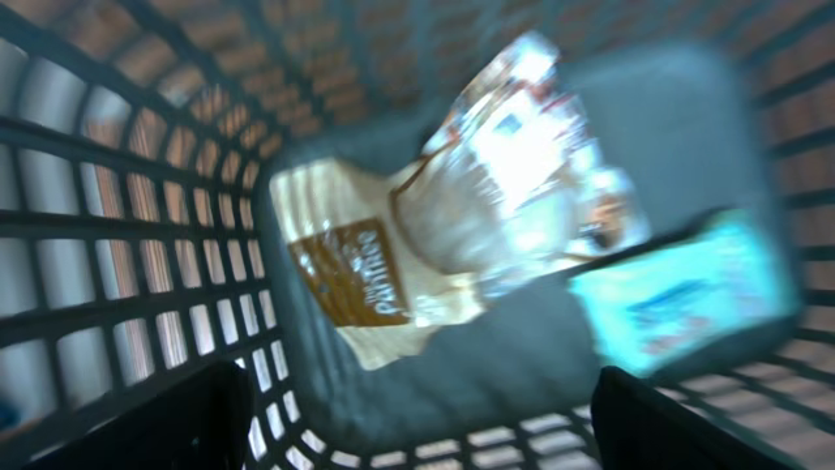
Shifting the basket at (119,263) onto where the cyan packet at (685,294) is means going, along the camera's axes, 302 millimeters to the right, 27 millimeters down and 98 millimeters forward.
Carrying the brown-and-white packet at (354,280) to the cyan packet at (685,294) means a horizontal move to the right in the frame.
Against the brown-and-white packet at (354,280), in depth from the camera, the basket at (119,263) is closer.
